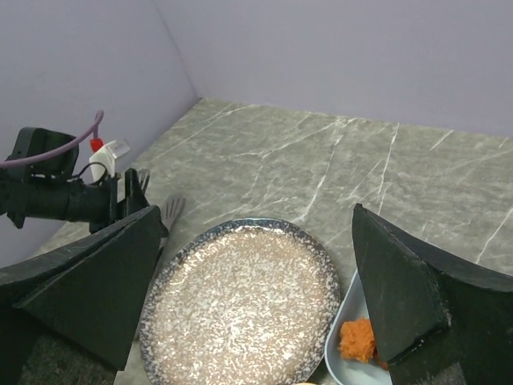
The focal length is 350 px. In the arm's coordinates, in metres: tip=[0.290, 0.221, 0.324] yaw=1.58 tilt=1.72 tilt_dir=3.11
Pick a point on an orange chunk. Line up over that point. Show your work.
Orange chunk: pixel (358, 339)
Spot straight below the gripper: below the picture
Offset right in the picture ≈ 0.020 m
Offset up in the picture ≈ 0.056 m
Picture right, in the arm's axes = (cos(yaw), sin(yaw)) = (cos(1.58), sin(1.58)) = (-0.009, 1.000)
Picture up, in the arm's axes = (-sin(yaw), cos(yaw)) = (-1.000, -0.009)
Move = offset right × picture right + offset up × picture up = 0.020 × (-0.009, 1.000) + 0.056 × (-1.000, -0.009) = (-0.056, 0.019) m
Goal = tip + move = (0.290, 0.221) + (-0.056, 0.019) = (0.234, 0.240) m
Length of the move = √((-0.056)² + 0.019²) = 0.059 m
Already lined up (within 0.02 m)? 0.059 ≥ 0.02, so no
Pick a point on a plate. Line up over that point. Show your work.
Plate: pixel (242, 306)
Spot straight below the gripper: below the picture
Offset right in the picture ≈ -0.124 m
Offset up in the picture ≈ 0.126 m
Picture right, in the arm's axes = (cos(yaw), sin(yaw)) = (cos(1.58), sin(1.58)) = (-0.009, 1.000)
Picture up, in the arm's axes = (-sin(yaw), cos(yaw)) = (-1.000, -0.009)
Move = offset right × picture right + offset up × picture up = -0.124 × (-0.009, 1.000) + 0.126 × (-1.000, -0.009) = (-0.125, -0.125) m
Goal = tip + move = (0.290, 0.221) + (-0.125, -0.125) = (0.165, 0.096) m
Length of the move = √((-0.125)² + (-0.125)²) = 0.177 m
Already lined up (within 0.02 m)? 0.177 ≥ 0.02, so no
